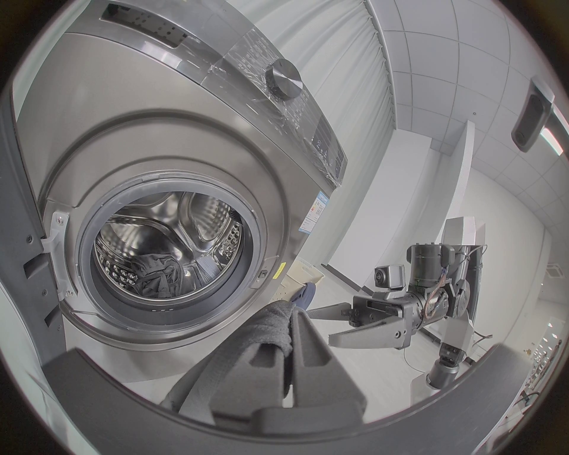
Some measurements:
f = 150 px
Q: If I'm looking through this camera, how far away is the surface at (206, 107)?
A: 5.1 inches.
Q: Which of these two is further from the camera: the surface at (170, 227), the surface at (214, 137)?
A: The surface at (170, 227).
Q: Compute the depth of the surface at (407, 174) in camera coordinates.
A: 81.2 inches.
